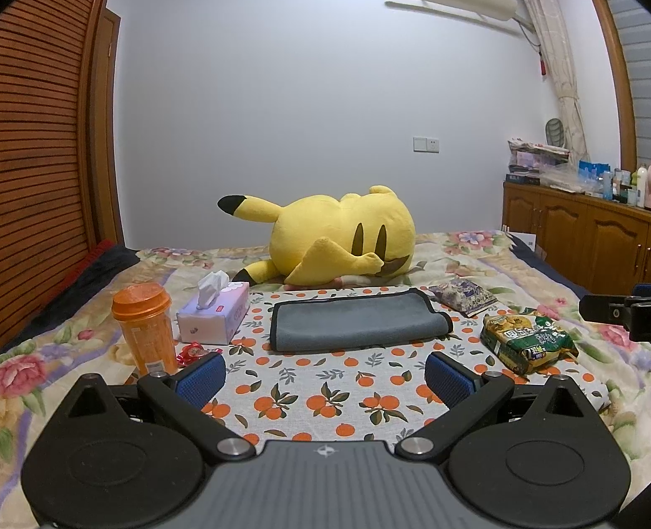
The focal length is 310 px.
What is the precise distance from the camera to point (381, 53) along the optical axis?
5.117 ft

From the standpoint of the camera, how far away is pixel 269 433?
298 mm

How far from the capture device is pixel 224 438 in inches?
2.38

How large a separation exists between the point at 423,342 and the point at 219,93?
1.773 metres

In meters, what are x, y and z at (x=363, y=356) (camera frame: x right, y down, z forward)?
(0.057, 0.136, 0.445)

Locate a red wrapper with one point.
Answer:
(195,353)

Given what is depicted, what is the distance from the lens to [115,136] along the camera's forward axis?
155.9cm

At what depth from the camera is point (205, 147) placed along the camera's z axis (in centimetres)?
166.3

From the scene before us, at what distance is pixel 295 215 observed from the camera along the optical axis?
0.771 m

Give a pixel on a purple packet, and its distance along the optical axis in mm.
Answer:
[464,296], 577 mm

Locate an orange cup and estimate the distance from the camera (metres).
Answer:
(147,328), 0.327 metres

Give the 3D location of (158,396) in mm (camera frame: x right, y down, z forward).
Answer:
(-50, 38, 76)

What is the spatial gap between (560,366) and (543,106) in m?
2.213

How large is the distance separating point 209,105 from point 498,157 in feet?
6.101

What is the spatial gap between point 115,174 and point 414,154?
73.94 inches

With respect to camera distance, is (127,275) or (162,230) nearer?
(127,275)

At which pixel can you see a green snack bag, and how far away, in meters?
[527,338], 0.387 meters

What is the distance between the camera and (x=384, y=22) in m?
1.493

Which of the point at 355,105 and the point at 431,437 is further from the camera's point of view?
the point at 355,105

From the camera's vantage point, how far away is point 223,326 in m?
0.470

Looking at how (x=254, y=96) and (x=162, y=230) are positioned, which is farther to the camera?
(x=162, y=230)

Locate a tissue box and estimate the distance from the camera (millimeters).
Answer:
[214,313], 468 millimeters

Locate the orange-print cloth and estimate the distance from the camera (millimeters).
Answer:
[325, 395], 363 millimeters
